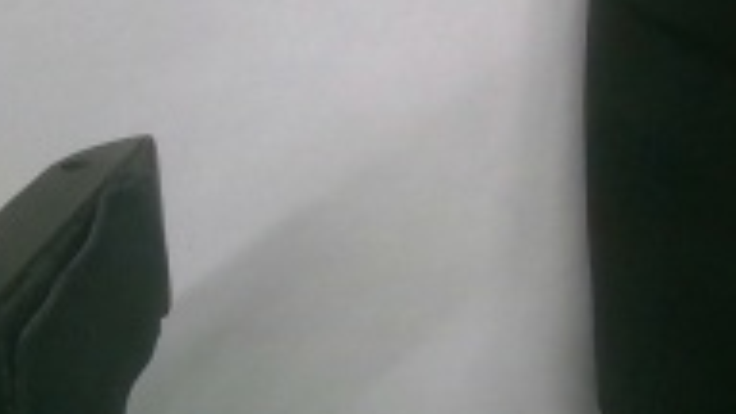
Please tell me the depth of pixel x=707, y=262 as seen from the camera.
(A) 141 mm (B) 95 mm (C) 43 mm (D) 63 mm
(A) 141 mm

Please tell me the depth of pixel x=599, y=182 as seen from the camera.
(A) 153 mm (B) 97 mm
(A) 153 mm

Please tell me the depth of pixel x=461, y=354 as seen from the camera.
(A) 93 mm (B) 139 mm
(B) 139 mm

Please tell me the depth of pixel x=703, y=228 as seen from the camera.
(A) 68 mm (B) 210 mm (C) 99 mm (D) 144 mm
(D) 144 mm

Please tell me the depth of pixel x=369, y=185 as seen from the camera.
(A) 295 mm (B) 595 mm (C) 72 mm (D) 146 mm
(D) 146 mm

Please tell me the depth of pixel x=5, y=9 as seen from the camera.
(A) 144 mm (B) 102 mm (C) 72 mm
(A) 144 mm

